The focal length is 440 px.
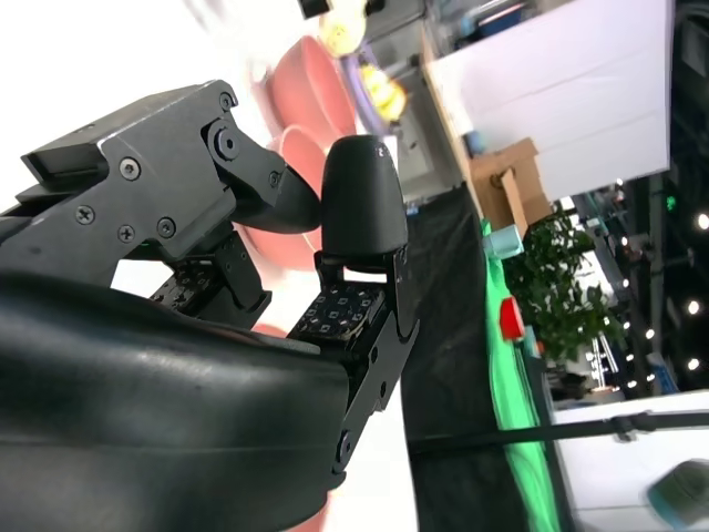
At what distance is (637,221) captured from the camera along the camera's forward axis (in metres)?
4.628

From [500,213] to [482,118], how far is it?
458mm

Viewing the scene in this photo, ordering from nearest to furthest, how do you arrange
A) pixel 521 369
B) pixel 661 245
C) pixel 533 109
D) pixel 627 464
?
pixel 521 369 → pixel 627 464 → pixel 533 109 → pixel 661 245

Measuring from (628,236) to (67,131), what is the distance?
5.415 metres

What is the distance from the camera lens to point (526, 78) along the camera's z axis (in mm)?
1932

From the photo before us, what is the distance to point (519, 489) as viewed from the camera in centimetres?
74.7

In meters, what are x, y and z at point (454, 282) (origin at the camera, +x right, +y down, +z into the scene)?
(0.224, 0.031, 1.010)

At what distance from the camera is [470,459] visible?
2.638ft

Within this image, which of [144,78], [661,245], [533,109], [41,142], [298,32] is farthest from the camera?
[661,245]

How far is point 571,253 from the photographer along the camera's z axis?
3421 mm

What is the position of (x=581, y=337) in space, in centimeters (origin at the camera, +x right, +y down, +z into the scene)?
(167.4, 51.7, 325.4)

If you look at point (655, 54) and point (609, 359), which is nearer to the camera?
point (655, 54)

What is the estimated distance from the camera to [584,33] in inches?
71.67

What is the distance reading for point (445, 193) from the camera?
1.172m

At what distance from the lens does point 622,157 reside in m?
2.179

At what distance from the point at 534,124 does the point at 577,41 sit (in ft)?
1.227

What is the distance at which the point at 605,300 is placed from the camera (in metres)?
3.280

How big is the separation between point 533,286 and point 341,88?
3258 mm

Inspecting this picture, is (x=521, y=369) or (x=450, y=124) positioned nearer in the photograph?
(x=521, y=369)

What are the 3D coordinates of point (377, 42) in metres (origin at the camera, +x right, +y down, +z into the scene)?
(0.084, -0.969, 1.863)

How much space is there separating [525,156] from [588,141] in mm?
432

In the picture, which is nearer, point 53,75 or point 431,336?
point 53,75

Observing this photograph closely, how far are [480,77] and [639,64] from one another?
0.704 meters
